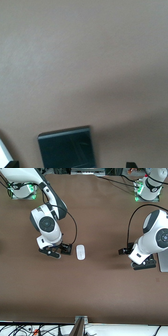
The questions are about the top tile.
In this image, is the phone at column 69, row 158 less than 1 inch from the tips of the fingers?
No.

